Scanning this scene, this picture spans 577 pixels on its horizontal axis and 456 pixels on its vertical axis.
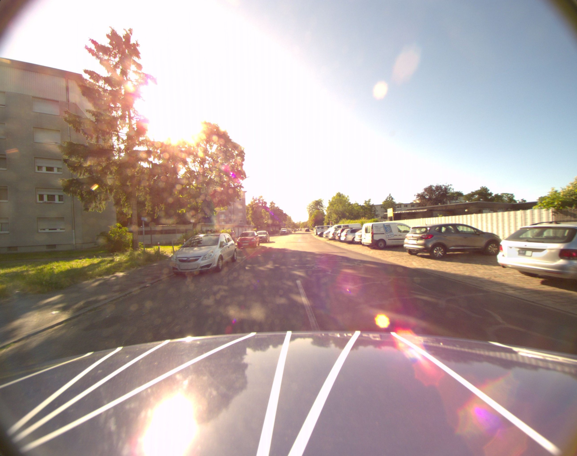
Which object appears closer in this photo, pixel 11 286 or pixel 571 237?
pixel 571 237

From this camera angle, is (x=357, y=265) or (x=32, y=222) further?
(x=32, y=222)

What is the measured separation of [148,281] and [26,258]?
15209 mm

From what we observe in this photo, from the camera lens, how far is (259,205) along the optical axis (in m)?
78.9

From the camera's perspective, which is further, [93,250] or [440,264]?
[93,250]

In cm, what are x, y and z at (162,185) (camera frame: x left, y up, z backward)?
(956, 340, -1528)

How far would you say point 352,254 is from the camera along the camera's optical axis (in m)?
12.2

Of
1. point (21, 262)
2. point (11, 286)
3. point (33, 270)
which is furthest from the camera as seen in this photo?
point (21, 262)

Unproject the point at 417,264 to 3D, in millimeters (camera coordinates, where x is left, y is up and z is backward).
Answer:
(-5450, -1469, -8636)

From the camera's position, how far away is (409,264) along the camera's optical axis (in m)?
8.78

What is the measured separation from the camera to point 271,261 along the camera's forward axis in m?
10.5

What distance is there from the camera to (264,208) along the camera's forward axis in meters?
64.5

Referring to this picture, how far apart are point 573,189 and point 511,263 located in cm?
877

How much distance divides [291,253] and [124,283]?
28.3 feet

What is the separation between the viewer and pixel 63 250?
18595mm

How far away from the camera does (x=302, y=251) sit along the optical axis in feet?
46.9

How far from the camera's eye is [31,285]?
5466 mm

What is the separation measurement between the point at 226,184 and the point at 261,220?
39295 millimetres

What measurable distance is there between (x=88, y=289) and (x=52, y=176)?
20.6 metres

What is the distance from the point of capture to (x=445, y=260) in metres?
9.09

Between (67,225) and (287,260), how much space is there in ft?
72.1

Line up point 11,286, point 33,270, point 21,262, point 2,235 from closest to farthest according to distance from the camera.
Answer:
point 11,286, point 33,270, point 21,262, point 2,235

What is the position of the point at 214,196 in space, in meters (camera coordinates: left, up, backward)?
(7.64, 3.40, -20.58)
